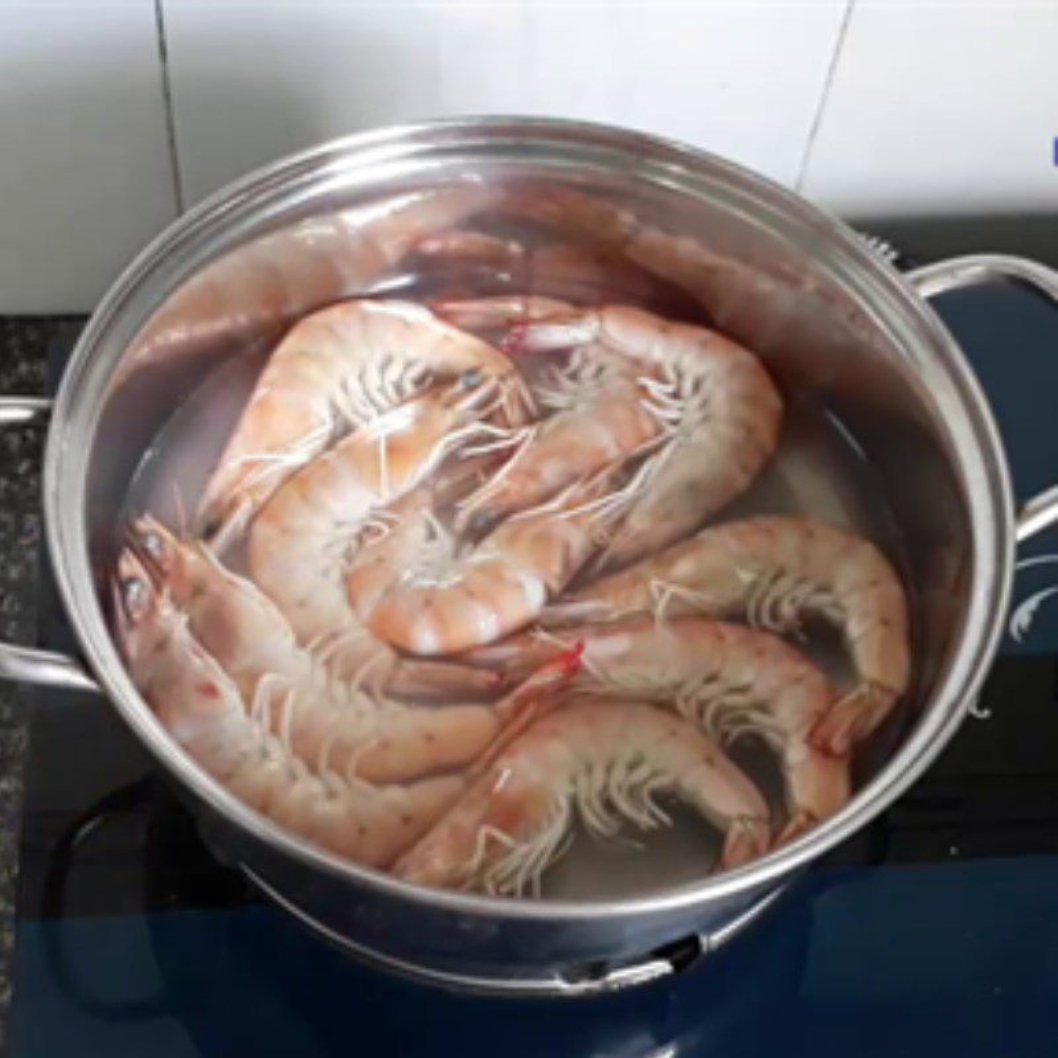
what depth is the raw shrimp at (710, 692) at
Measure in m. 0.734 m.
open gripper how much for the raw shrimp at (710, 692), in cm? 2.7 cm.
